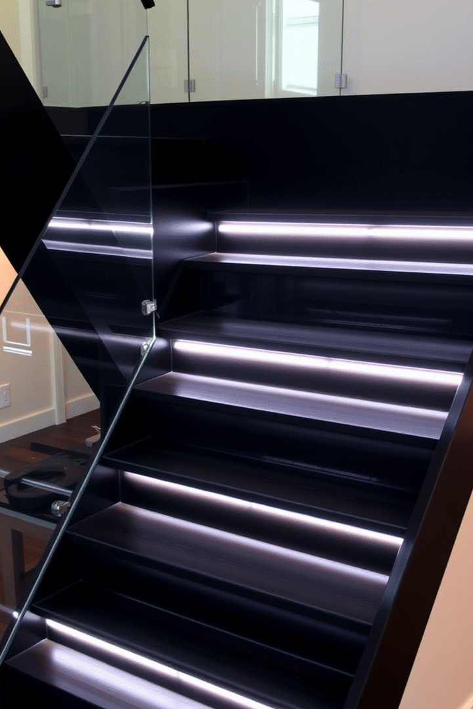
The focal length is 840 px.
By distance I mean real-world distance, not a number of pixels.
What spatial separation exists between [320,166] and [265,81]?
842mm

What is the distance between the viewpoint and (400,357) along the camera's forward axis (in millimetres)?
2617

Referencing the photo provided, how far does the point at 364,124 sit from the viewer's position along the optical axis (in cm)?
352

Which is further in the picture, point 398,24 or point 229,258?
point 398,24

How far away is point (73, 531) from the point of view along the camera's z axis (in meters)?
2.54

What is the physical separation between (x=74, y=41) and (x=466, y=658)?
3527 mm

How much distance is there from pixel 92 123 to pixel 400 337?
1.97 meters

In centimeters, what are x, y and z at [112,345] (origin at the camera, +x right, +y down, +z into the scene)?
(-40, -3, 271)

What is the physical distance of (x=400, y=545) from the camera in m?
2.20

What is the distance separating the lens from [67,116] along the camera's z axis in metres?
3.70

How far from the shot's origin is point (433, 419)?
8.01ft

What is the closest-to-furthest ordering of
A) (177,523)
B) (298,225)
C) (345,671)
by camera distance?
(345,671), (177,523), (298,225)

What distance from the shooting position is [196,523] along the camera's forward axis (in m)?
2.56

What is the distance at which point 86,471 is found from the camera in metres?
2.63

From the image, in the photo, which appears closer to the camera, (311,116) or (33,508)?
(33,508)

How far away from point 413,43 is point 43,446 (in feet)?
10.2

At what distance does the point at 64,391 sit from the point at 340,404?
0.84 metres

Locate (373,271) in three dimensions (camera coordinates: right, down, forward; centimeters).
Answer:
(45, -27, 277)

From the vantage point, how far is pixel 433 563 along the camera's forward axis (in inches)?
78.8

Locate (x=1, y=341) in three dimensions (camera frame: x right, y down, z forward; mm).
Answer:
(-624, -34, 2223)

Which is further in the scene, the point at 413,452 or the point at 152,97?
the point at 152,97

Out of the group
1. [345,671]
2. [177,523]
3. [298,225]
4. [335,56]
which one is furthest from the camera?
[335,56]

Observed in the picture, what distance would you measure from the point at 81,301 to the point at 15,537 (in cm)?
72
